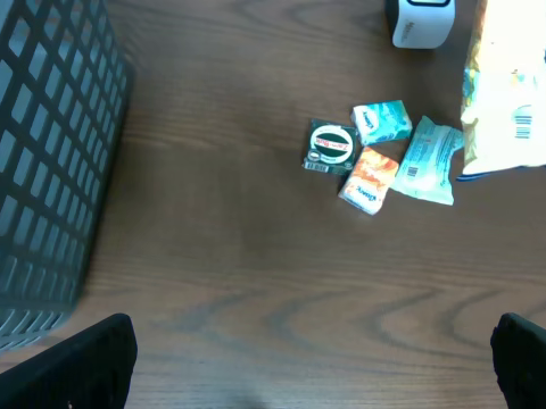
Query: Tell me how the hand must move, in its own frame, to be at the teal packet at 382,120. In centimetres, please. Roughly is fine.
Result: right: 10, down: 4, forward: 42
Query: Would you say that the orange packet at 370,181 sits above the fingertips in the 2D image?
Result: yes
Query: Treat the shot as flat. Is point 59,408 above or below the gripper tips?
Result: below
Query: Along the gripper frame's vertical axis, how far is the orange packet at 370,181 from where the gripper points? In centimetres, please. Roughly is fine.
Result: down: 10
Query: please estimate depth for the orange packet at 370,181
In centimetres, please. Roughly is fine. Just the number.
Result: 46
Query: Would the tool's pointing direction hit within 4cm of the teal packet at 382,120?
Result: no
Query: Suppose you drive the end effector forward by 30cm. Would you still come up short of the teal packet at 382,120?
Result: yes
